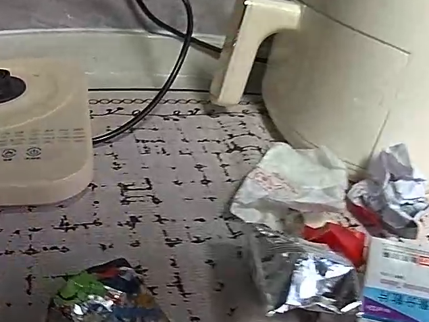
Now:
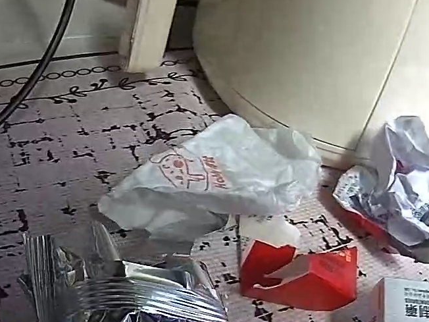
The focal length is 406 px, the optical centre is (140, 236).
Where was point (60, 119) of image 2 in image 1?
[169, 130]
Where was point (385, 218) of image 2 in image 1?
[381, 211]
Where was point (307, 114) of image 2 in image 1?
[334, 142]
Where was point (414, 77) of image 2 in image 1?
[406, 119]
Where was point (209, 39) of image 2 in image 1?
[273, 87]
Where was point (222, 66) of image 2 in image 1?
[280, 107]
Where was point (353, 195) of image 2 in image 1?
[360, 195]
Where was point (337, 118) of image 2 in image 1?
[353, 145]
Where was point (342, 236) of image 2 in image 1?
[352, 223]
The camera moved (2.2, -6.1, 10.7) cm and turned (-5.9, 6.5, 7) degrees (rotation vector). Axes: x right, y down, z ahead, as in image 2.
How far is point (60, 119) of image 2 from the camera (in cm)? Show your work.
Same point in image 1: (169, 130)
Lens distortion: too large to triangulate
Estimated depth ≈ 24.7 cm
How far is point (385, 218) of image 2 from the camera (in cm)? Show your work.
Same point in image 1: (381, 211)
Lens distortion: too large to triangulate
Estimated depth ≈ 18.4 cm
